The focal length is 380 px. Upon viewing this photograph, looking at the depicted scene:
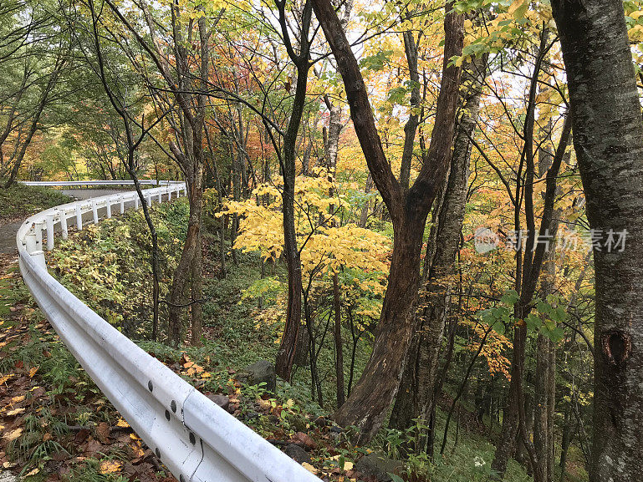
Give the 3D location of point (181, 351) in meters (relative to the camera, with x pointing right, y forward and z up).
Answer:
(-1.76, 4.77, -1.39)

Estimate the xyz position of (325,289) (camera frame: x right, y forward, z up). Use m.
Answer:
(0.14, 11.84, -1.53)

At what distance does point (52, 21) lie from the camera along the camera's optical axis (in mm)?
13535

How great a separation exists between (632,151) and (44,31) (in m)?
19.0

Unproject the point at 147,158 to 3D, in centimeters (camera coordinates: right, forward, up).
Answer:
(-1402, 3039, 668)

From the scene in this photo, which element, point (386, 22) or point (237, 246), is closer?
point (386, 22)

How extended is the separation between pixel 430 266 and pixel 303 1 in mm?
6149

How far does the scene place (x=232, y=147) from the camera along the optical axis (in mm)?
17920

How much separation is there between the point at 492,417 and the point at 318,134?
18880mm

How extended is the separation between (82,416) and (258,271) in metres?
17.1

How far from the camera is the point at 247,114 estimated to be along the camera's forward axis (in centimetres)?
1433

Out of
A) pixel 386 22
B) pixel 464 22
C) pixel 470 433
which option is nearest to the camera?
pixel 464 22

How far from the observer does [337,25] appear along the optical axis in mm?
4256

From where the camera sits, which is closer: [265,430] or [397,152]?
[265,430]

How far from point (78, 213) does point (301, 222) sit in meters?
6.85

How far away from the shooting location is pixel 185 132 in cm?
843

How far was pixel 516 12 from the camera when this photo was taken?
100 inches

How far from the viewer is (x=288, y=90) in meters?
5.10

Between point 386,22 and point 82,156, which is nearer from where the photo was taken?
point 386,22

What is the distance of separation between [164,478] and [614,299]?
2664mm

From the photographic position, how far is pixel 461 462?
1150 centimetres

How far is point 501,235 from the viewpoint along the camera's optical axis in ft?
37.8

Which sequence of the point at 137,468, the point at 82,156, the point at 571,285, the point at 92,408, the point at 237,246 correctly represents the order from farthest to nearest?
the point at 82,156 → the point at 571,285 → the point at 237,246 → the point at 92,408 → the point at 137,468
